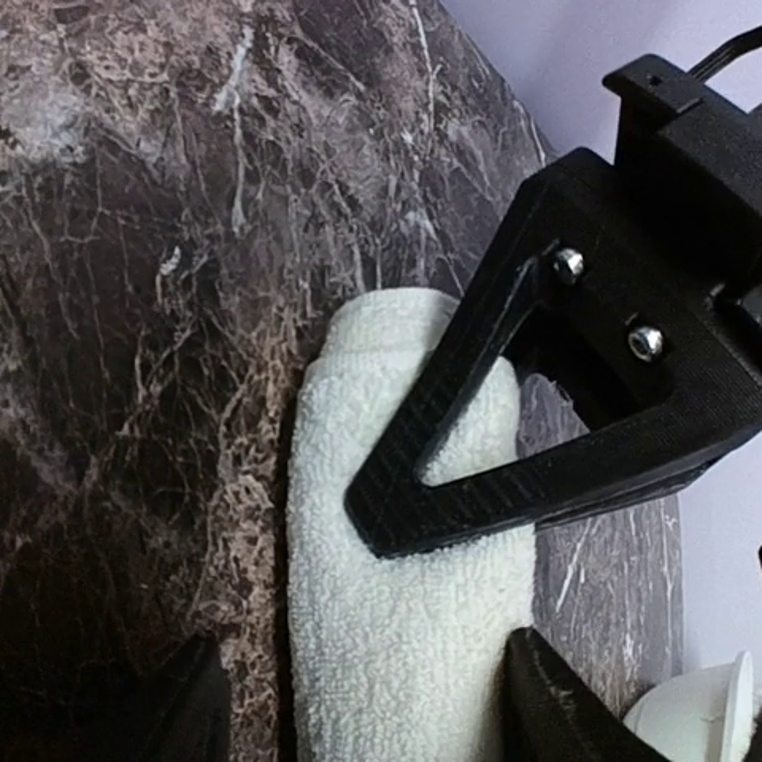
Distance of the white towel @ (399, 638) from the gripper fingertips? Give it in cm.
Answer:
It measures 0.8 centimetres.
